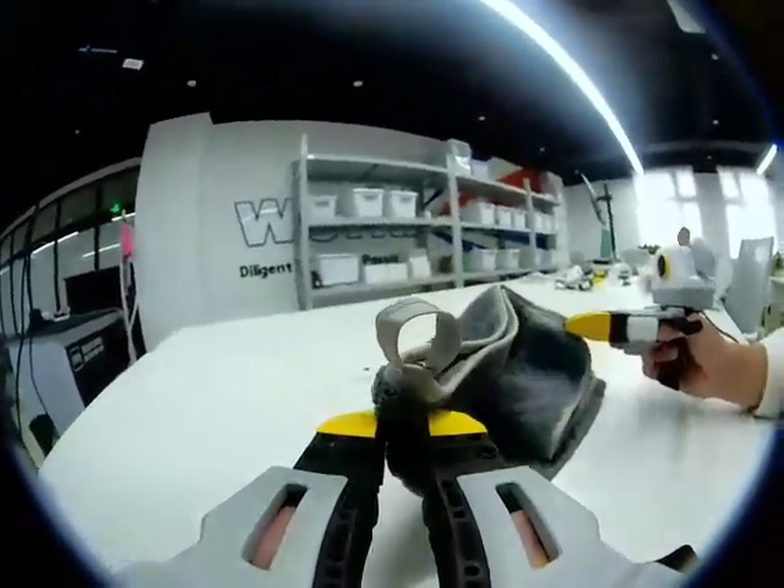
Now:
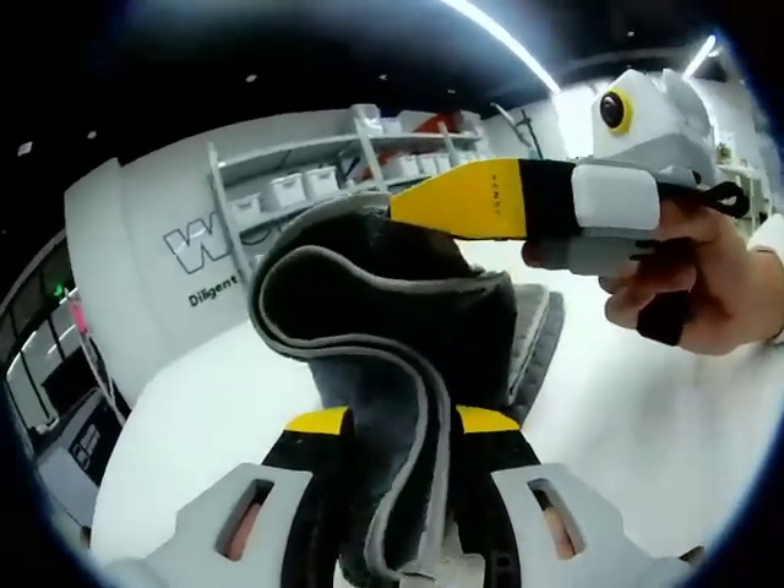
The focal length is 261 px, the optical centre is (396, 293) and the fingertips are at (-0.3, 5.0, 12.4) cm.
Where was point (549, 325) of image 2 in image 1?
[590, 406]
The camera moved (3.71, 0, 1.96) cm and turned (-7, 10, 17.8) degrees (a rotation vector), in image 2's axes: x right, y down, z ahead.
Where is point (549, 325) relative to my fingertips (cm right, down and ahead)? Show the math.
Match in image 1: (590, 406)
Lens distortion: too large to triangulate
Depth ~ 20.1 cm
Right of the camera ~ 13.5 cm
Down from the camera ~ 2.8 cm
Offset = (right, down, depth) - fingertips = (13.5, 2.8, 20.1) - (-0.3, 5.0, 12.4) = (13.8, -2.2, 7.7) cm
Between the fingers? no
